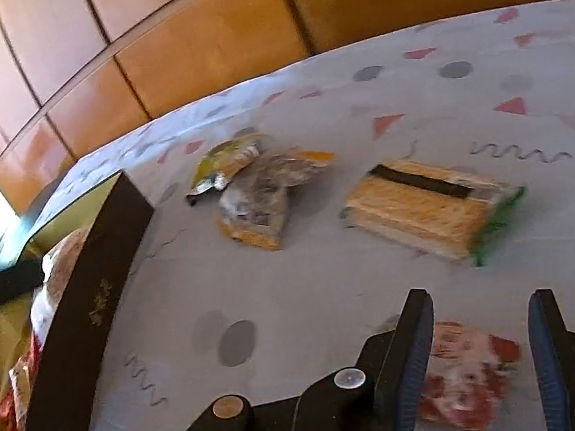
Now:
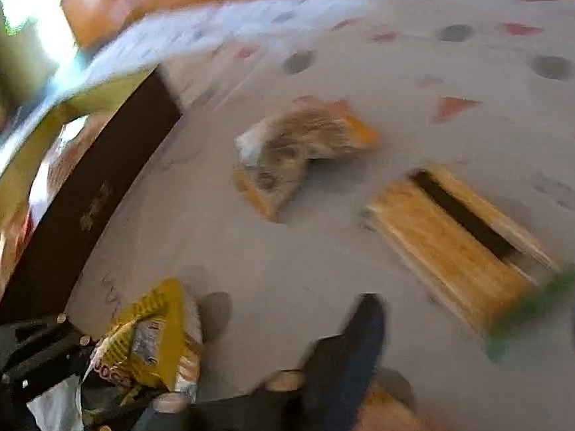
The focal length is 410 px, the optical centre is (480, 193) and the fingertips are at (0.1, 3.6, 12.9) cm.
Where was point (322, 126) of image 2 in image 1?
[288, 161]
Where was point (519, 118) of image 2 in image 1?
[441, 112]
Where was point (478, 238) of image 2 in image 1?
[439, 191]
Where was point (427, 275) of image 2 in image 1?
[408, 234]
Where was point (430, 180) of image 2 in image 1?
[387, 169]
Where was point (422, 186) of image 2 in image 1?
[382, 176]
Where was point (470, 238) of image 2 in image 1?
[433, 194]
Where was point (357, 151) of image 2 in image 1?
[324, 170]
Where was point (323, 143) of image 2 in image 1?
[296, 172]
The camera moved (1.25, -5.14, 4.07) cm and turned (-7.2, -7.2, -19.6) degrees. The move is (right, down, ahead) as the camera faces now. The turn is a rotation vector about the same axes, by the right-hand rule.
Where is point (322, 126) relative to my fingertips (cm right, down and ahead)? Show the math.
Match in image 1: (288, 161)
Lens distortion: significant, but it mostly cancels in the depth
With the camera's turn undone = (288, 161) rotated by (7.2, 7.2, 19.6) degrees = (372, 59)
Disparity in y = 59 - 126 = -67 px
Pixels from centre = 59 - 193 = -134 px
Depth = (focal length * move down - pixels from centre * move ahead) / disparity = (410 * (-5.14) - (-134) * 4.07) / (-67) = (-2107.4 - (-545.38)) / (-67) = -1562.02 / (-67) = 23.3 cm
Right of the camera ≈ -9.6 cm
Down from the camera ≈ -4.1 cm
Offset = (right, down, depth) - fingertips = (-9.6, -4.1, 23.3) - (0.1, 3.6, 12.9) = (-9.7, -7.7, 10.4) cm
Would closing now pinch that exact spot? no
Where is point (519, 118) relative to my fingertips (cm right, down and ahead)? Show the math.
Match in image 1: (441, 112)
Lens distortion: small
With the camera's turn undone = (441, 112) rotated by (7.2, 7.2, 19.6) degrees = (531, 58)
Disparity in y = 58 - 118 = -60 px
Pixels from centre = 58 - 193 = -135 px
Depth = (focal length * move down - pixels from centre * move ahead) / disparity = (410 * (-5.14) - (-135) * 4.07) / (-60) = (-2107.4 - (-549.45)) / (-60) = -1557.95 / (-60) = 26.0 cm
Right of the camera = (x - centre x) * depth / focal length = (519 - 480) * 26.0 / 410 = 2.5 cm
Down from the camera = (y - centre y) * depth / focal length = (118 - 193) * 26.0 / 410 = -4.8 cm
Offset = (right, down, depth) - fingertips = (2.5, -4.8, 26.0) - (0.1, 3.6, 12.9) = (2.4, -8.4, 13.1) cm
Would closing now pinch that exact spot? no
